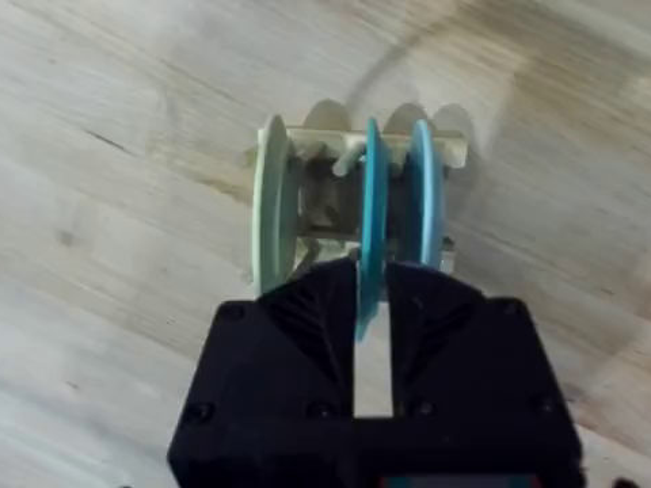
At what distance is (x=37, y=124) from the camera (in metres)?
0.35

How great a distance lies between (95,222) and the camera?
37.2 centimetres

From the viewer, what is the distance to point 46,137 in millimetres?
357

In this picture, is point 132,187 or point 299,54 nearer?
point 299,54

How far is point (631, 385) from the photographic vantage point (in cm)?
32.0

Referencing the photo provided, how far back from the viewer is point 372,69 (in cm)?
29.3

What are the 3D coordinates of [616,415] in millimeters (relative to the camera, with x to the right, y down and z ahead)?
(201, 119, 329)

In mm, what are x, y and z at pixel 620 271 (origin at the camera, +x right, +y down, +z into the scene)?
(185, 18, 297)

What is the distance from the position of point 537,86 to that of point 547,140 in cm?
3.2

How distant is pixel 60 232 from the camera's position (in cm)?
38.1

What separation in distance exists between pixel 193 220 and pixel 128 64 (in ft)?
0.35

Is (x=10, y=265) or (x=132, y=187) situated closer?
(x=132, y=187)

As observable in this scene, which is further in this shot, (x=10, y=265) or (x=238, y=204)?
(x=10, y=265)

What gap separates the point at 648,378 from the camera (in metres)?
0.32

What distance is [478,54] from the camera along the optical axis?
0.909 feet

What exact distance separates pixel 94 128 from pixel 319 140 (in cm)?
16.1

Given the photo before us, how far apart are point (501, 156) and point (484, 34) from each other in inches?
2.77

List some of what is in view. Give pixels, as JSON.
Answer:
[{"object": "turquoise plate", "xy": [369, 231]}]
